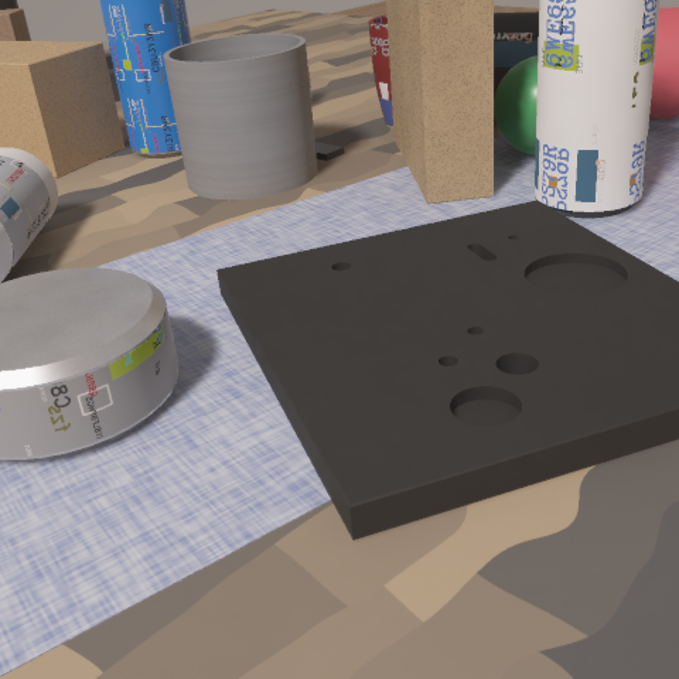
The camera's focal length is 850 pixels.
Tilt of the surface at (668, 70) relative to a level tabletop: 84°
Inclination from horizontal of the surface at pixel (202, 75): 90°
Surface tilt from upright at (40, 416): 0°
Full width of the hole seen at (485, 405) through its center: 1 inch
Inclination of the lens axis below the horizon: 29°
